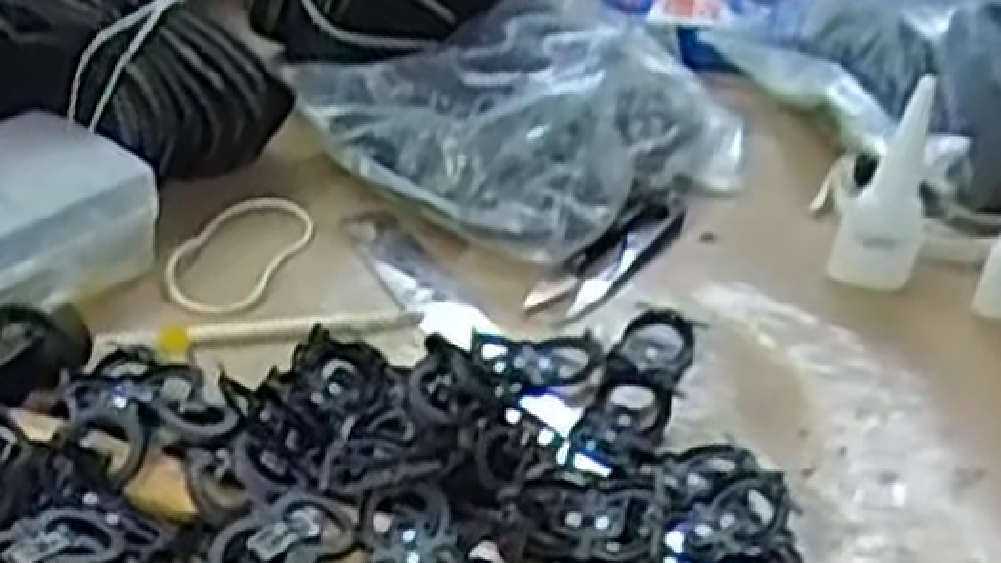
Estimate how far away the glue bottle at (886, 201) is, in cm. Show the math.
Edges: (928, 74), (864, 290)
Actual size ≈ 8.6 cm
Apparent size = sqrt((928 - 864)^2 + (290 - 74)^2) = 225 px
Focal length ≈ 1520 px
Distance from the camera = focal length * actual size / apparent size = 1520 * 8.6 / 225 = 58.1 cm
